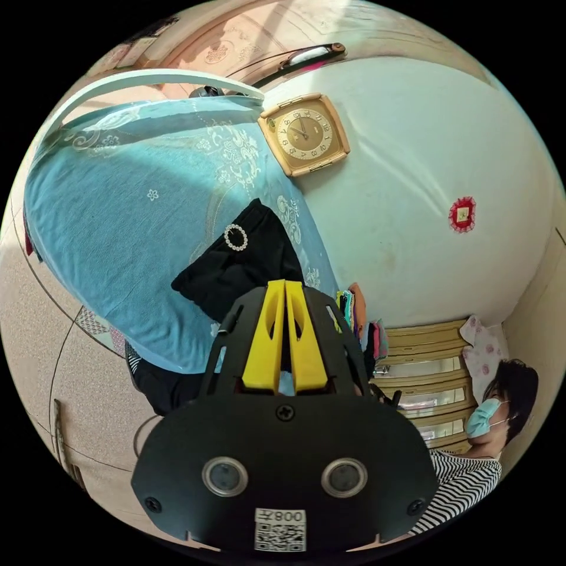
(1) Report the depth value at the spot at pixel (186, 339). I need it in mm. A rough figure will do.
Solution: approximately 349 mm
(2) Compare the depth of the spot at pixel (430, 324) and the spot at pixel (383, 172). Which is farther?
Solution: the spot at pixel (430, 324)
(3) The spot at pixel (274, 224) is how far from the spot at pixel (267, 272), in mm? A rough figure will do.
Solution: approximately 213 mm
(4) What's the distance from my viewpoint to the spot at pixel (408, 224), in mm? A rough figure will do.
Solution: approximately 1053 mm
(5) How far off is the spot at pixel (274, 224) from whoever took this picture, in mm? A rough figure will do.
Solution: approximately 675 mm
